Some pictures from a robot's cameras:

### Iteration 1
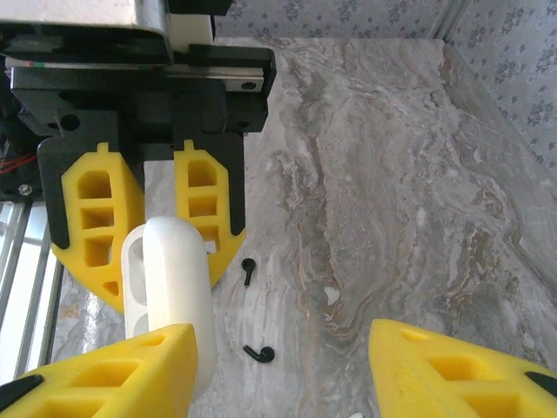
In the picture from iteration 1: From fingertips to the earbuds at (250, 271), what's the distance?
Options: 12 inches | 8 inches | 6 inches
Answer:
12 inches

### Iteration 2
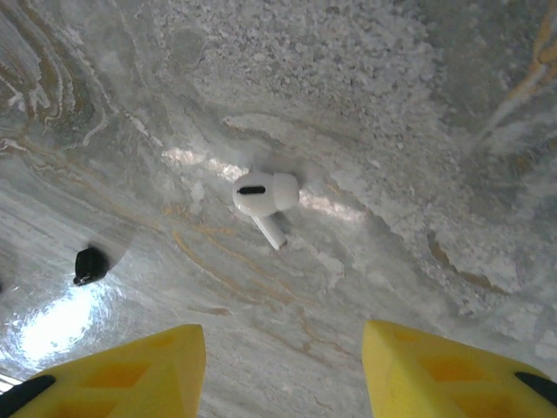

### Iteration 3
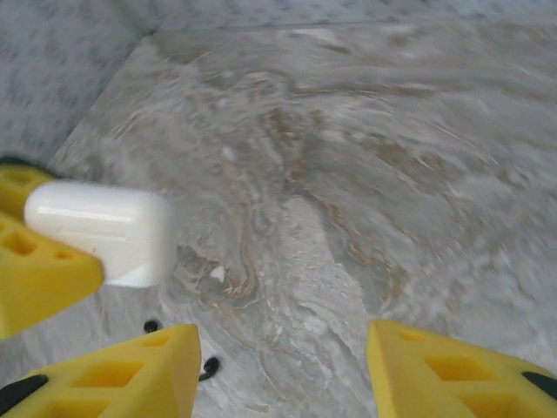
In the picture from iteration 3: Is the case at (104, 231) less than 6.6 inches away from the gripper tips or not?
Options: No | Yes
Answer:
Yes
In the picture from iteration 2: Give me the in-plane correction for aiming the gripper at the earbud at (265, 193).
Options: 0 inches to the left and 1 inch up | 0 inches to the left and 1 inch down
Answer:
0 inches to the left and 1 inch up
